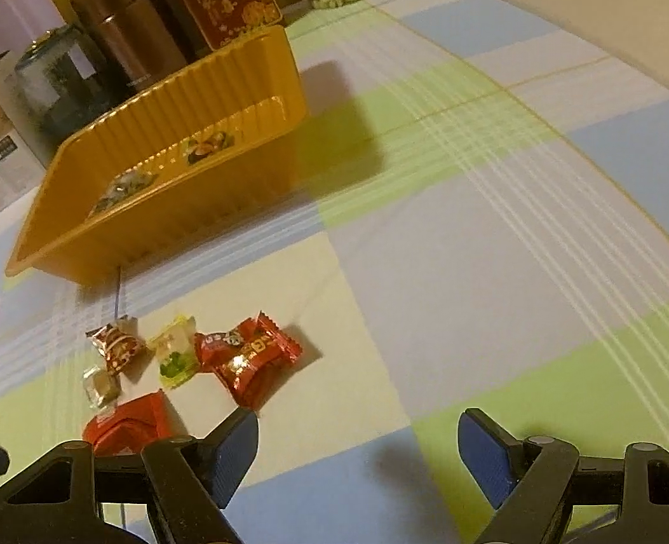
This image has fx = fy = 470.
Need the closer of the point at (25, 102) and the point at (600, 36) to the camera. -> The point at (600, 36).
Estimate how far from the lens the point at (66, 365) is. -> ~0.322 m.
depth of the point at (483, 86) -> ~0.355 m.
